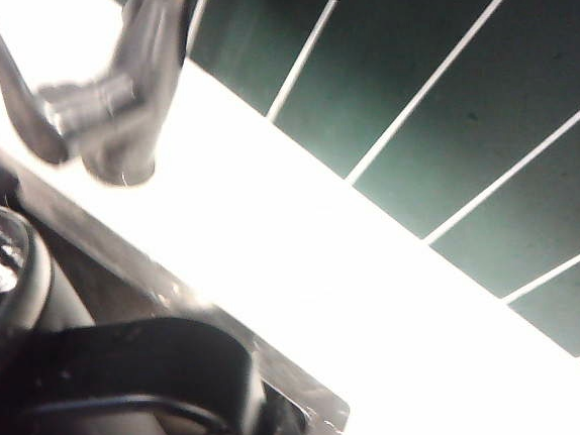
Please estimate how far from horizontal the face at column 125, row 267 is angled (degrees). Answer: 3 deg
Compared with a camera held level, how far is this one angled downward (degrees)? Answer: 45 deg
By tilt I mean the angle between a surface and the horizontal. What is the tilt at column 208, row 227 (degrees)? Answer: 0 deg
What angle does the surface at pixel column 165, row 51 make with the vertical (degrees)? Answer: 7 deg
